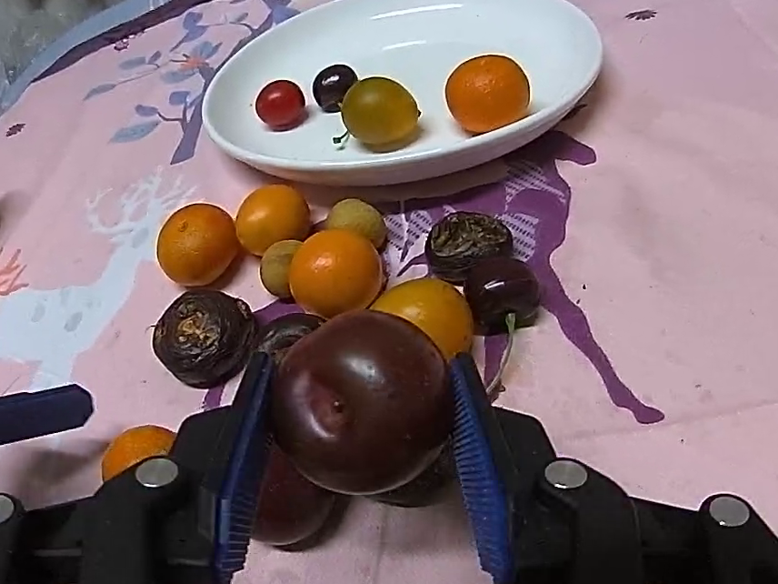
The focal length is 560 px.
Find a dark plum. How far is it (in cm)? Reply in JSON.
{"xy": [361, 408], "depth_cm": 9.9}
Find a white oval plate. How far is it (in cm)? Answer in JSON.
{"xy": [561, 45], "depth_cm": 33.9}
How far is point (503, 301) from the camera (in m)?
0.20
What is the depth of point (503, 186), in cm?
27.0
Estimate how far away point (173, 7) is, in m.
0.61
